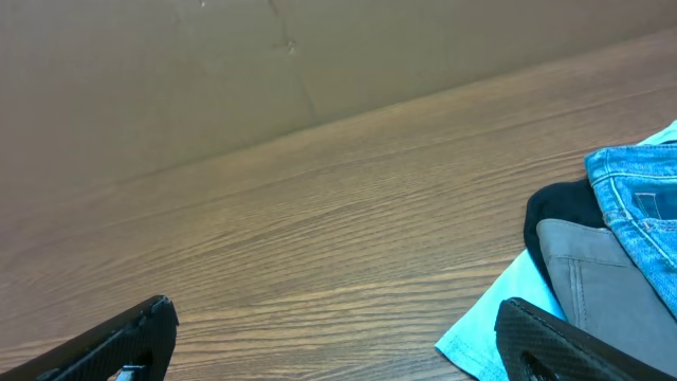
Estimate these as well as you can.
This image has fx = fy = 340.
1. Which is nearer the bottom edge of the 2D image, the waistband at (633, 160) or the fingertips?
the fingertips
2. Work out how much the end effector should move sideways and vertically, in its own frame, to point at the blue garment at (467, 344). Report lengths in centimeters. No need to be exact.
9 to the right, 12 down
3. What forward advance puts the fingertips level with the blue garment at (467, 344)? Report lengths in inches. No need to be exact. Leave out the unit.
4
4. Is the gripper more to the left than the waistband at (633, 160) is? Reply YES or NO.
YES
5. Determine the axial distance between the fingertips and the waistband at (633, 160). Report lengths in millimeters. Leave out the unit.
206
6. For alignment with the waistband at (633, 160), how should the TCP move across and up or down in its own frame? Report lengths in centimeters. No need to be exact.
25 to the right, 3 down
